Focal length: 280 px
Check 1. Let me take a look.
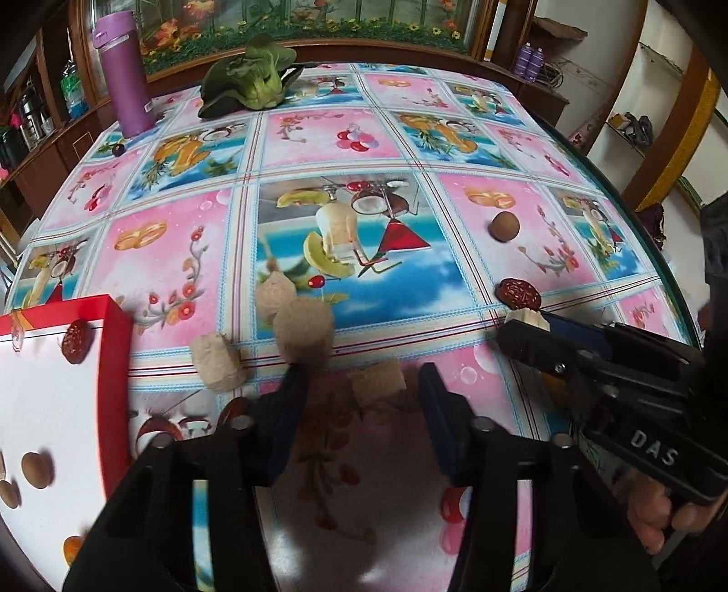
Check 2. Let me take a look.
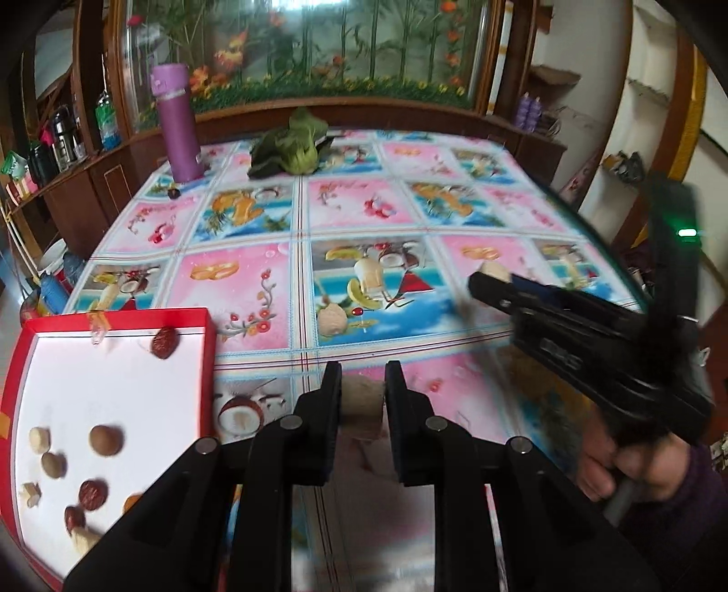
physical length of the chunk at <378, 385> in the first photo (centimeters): 2.3
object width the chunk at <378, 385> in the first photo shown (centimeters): 1.6
